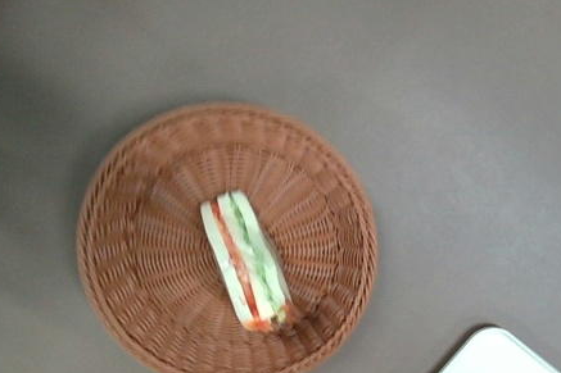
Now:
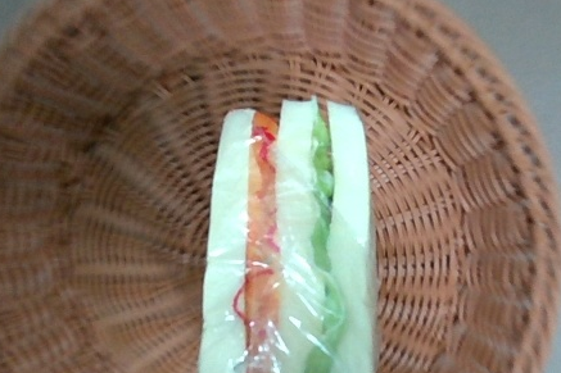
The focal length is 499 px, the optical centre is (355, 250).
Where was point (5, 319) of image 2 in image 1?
[120, 310]
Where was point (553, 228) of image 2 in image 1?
[359, 196]
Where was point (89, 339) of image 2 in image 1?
[162, 311]
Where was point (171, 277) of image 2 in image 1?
[193, 269]
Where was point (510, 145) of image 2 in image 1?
[329, 166]
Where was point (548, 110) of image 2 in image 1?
[350, 137]
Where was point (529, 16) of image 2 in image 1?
[327, 96]
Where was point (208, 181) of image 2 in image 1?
[197, 217]
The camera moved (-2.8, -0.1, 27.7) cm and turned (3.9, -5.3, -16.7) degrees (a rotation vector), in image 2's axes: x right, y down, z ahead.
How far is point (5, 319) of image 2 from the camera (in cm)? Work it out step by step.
Same point in image 1: (120, 310)
Lens distortion: small
With the camera's turn undone = (120, 310) rotated by (-3.9, 5.3, 16.7) degrees = (161, 280)
Parallax in x = 161 - 5 = 156 px
Pixels from centre = 161 - 355 = -194 px
Depth = (focal length * move right - pixels from centre * move ahead) / parallax = (499 * (-2.8) - (-194) * 27.7) / 156 = (-1397.2 - (-5373.8)) / 156 = 3976.6 / 156 = 25.5 cm
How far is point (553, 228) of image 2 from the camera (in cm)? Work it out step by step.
Same point in image 1: (359, 196)
Lens distortion: small
With the camera's turn undone = (359, 196) rotated by (-3.9, 5.3, 16.7) degrees = (415, 240)
Parallax in x = 415 - 553 = -138 px
Pixels from centre = 415 - 355 = 60 px
Depth = (focal length * move right - pixels from centre * move ahead) / parallax = (499 * (-2.8) - 60 * 27.7) / (-138) = (-1397.2 - 1662) / (-138) = -3059.2 / (-138) = 22.2 cm
